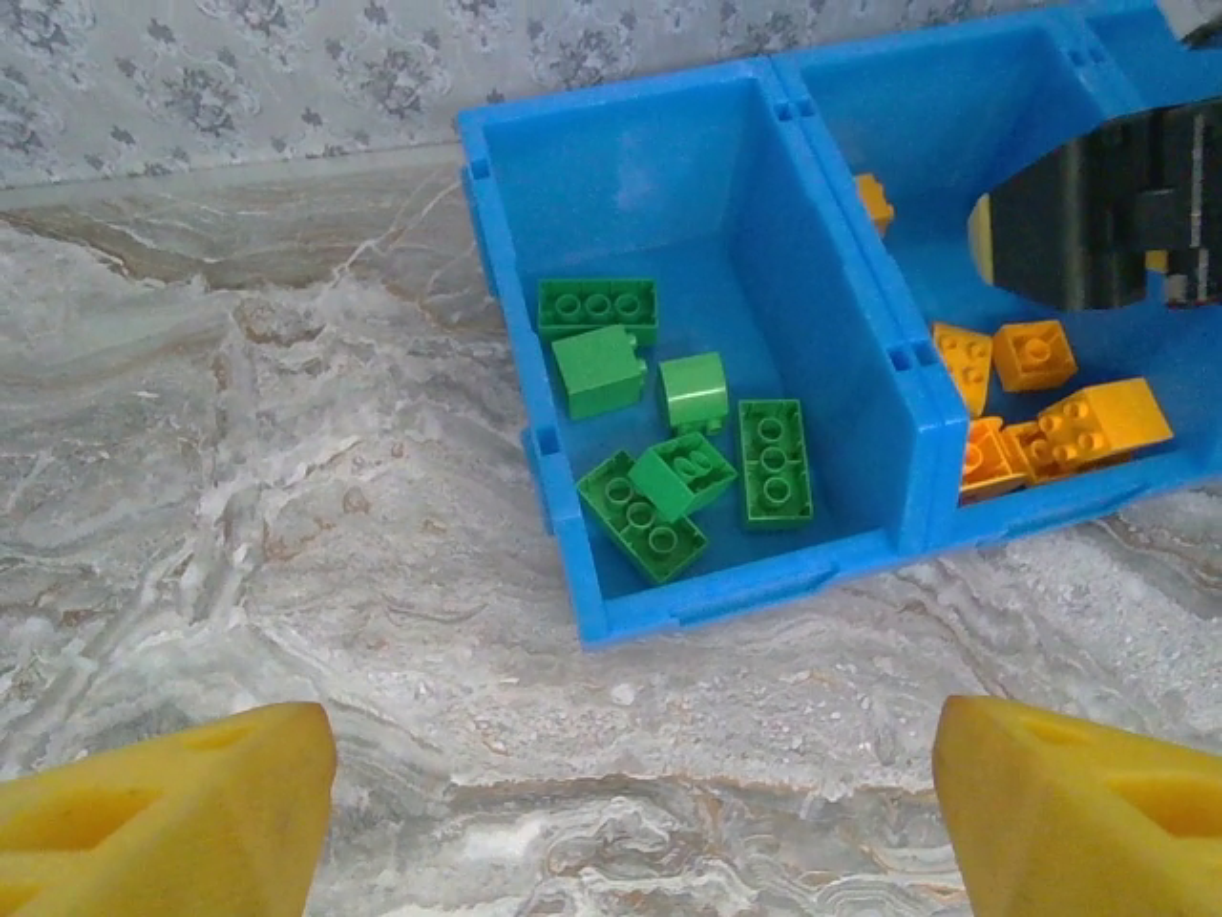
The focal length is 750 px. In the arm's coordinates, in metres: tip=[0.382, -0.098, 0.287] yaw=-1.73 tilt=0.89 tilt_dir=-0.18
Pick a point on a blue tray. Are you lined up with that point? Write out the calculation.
Blue tray: pixel (556, 478)
Where the gripper would land if lowered vertically: (615, 794)
Error right in the image ≈ -0.023 m
Error up in the image ≈ 0.103 m
Image right, in the arm's axes = (cos(yaw), sin(yaw)) = (cos(-1.73), sin(-1.73)) = (-0.159, -0.987)
Image up, in the arm's axes = (-sin(yaw), cos(yaw)) = (0.987, -0.159)
Move = error right × image right + error up × image up = -0.023 × (-0.159, -0.987) + 0.103 × (0.987, -0.159) = (0.105, 0.006) m
Goal = tip + move = (0.382, -0.098) + (0.105, 0.006) = (0.487, -0.092) m
Length of the move = √(0.105² + 0.006²) = 0.105 m
Lined up (within 0.02 m)? 0.105 ≥ 0.02, so no
